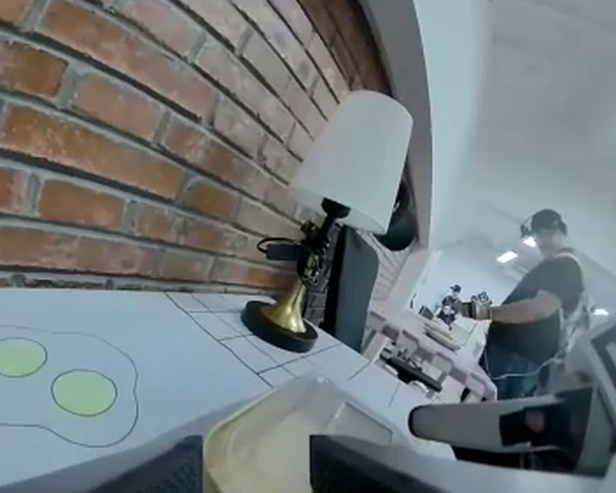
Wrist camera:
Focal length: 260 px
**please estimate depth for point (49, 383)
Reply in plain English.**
Point (49, 383) sits about 4.3 inches away.

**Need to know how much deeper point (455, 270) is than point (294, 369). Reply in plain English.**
It's 179.7 inches deeper.

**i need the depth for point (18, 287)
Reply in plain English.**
Roughly 7.4 inches from the viewpoint.

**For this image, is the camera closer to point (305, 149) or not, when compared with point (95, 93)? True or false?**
false

